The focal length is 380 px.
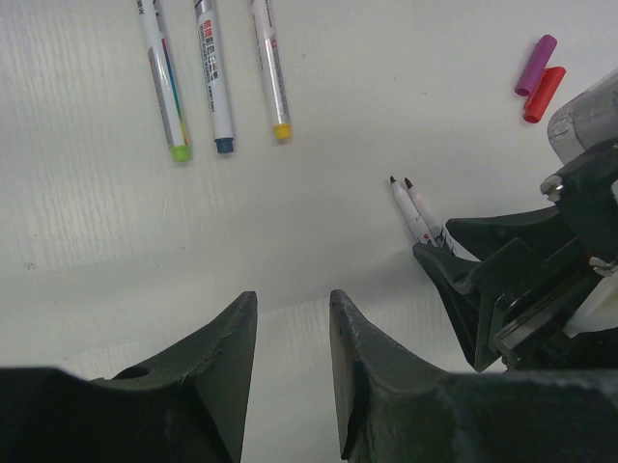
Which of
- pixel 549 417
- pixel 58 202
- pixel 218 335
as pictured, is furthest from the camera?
pixel 58 202

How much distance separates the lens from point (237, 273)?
0.727 feet

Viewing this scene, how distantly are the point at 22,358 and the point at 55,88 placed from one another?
0.14m

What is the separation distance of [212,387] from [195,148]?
15.8 cm

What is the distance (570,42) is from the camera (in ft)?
0.90

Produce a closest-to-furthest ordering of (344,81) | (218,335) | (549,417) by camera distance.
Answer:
1. (549,417)
2. (218,335)
3. (344,81)

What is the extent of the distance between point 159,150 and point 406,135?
0.494ft

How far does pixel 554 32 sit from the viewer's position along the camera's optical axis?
0.27 m

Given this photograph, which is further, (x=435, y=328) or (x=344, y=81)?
(x=435, y=328)

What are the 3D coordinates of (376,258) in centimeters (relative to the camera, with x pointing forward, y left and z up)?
(24.7, -4.1, -1.5)

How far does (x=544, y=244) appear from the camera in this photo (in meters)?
0.16

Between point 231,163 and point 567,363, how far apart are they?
0.589ft

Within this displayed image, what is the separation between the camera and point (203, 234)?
0.21 meters

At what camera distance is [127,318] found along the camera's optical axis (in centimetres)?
20.7

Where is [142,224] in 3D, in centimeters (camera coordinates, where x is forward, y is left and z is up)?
(20.4, 9.3, 0.6)

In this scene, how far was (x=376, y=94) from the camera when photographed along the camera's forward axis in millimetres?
235

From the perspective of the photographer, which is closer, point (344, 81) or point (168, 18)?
point (168, 18)

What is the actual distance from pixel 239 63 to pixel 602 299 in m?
0.20

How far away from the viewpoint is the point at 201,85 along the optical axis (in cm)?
20.4

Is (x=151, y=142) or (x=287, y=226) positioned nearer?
(x=151, y=142)

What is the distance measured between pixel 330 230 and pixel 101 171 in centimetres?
13.2

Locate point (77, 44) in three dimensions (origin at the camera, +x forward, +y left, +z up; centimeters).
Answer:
(18.6, 11.8, 9.5)

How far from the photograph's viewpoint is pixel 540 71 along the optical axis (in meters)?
0.26
